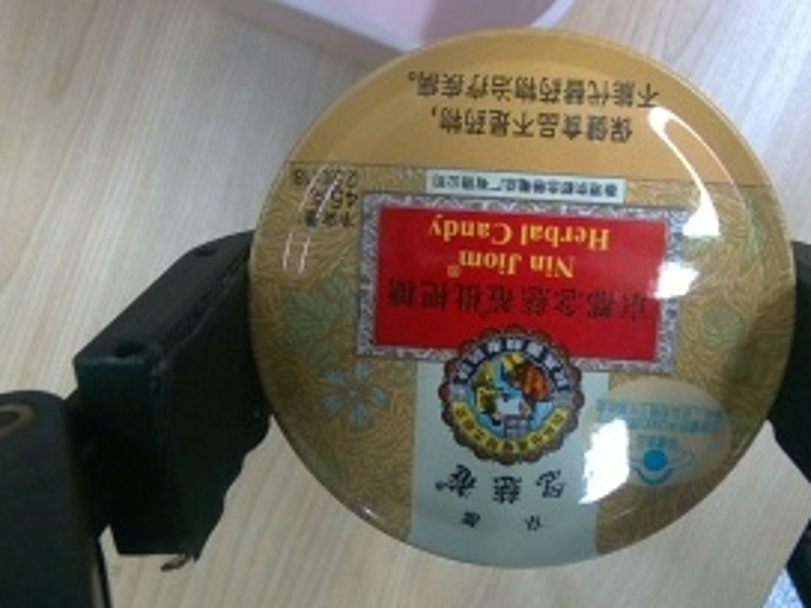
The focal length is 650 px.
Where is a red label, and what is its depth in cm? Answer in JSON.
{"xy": [481, 269], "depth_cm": 8.1}
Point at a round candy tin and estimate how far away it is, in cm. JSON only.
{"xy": [523, 266], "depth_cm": 8.1}
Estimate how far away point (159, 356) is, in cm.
6.6
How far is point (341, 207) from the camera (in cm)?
8.2
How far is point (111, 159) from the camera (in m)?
0.27
